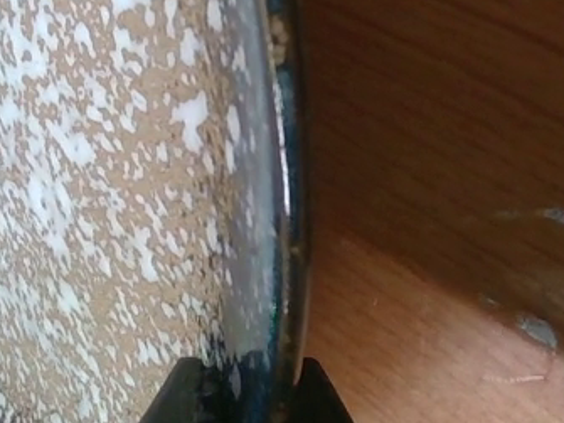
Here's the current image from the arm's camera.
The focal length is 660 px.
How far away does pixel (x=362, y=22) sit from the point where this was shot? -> 10.2 cm
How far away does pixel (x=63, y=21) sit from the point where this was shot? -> 12.3 cm
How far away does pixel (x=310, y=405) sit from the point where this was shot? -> 7.8 cm
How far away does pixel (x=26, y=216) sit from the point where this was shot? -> 15.5 cm
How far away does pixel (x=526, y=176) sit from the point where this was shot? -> 9.4 cm
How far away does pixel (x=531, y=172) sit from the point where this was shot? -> 9.3 cm
